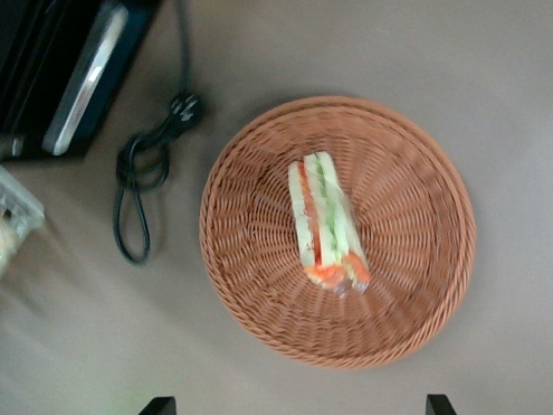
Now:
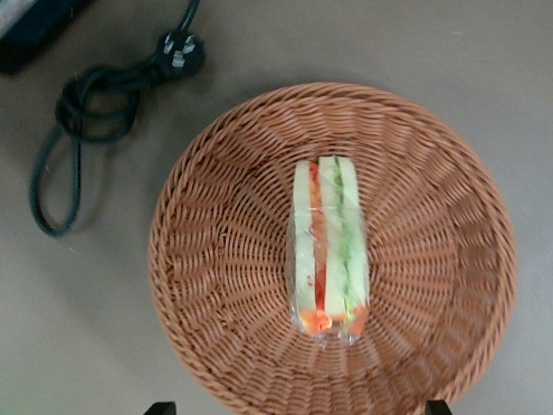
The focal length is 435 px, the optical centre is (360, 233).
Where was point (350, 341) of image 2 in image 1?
[363, 289]
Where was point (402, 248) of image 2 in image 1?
[384, 208]
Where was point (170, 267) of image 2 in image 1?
[220, 265]
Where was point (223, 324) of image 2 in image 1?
[271, 299]
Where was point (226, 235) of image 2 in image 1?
[255, 232]
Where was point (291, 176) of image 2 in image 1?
[287, 176]
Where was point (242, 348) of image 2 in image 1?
[289, 313]
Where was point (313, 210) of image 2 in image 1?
[305, 197]
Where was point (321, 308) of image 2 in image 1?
[319, 263]
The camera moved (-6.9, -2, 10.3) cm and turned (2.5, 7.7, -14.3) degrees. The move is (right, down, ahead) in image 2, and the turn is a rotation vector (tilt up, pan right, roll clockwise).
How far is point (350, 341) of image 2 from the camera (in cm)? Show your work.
Same point in image 1: (363, 289)
Lens distortion: small
With the camera's turn undone = (363, 289) rotated by (-2.5, -7.7, 14.3) degrees = (288, 301)
Parallax in x = 288 - 350 = -62 px
Pixels from centre = 288 - 360 = -72 px
Depth = (focal length * move right - pixels from centre * move ahead) / parallax = (435 * (-6.9) - (-72) * 10.3) / (-62) = (-3001.5 - (-741.6)) / (-62) = -2259.9 / (-62) = 36.5 cm
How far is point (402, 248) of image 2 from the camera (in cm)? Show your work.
Same point in image 1: (384, 208)
Lens distortion: small
With the camera's turn undone = (384, 208) rotated by (-2.5, -7.7, 14.3) degrees = (329, 226)
Parallax in x = 329 - 402 = -73 px
Pixels from centre = 329 - 360 = -31 px
Depth = (focal length * move right - pixels from centre * move ahead) / parallax = (435 * (-6.9) - (-31) * 10.3) / (-73) = (-3001.5 - (-319.3)) / (-73) = -2682.2 / (-73) = 36.7 cm
